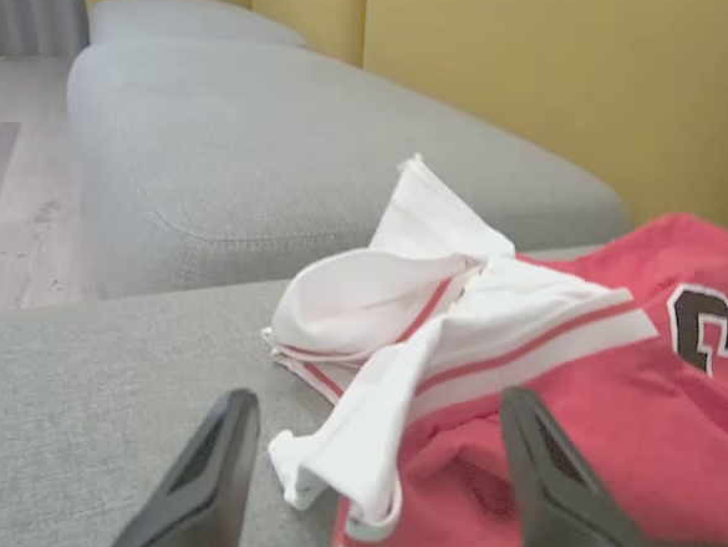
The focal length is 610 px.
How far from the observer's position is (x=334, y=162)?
63.8 cm

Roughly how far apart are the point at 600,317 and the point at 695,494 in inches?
2.46

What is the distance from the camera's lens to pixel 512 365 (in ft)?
0.611

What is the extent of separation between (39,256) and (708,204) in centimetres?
113.3

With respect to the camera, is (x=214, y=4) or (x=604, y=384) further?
(x=214, y=4)

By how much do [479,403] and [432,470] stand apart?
31mm

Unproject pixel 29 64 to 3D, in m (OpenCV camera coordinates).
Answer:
(-1.552, -0.963, 2.974)

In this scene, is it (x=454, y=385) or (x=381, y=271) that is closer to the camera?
(x=454, y=385)

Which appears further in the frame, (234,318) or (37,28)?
(37,28)

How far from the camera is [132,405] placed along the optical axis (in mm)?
236

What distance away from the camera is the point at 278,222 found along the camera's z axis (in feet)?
1.810

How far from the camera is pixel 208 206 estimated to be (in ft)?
1.834

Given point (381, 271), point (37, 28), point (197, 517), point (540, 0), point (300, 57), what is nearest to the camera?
point (197, 517)

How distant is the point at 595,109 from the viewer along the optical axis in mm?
838

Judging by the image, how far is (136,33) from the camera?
1612 millimetres

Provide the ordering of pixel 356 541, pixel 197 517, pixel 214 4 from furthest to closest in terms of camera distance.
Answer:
pixel 214 4, pixel 356 541, pixel 197 517

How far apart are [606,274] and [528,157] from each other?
43.7cm

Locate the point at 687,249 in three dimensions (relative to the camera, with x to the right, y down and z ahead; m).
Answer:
(0.187, -0.013, 0.350)

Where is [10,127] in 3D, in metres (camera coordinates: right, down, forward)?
(-1.098, -0.449, 1.970)

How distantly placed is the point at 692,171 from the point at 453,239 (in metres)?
0.590

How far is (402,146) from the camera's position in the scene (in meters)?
0.710

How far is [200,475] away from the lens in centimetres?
8.1

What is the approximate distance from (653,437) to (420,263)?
9.8 centimetres
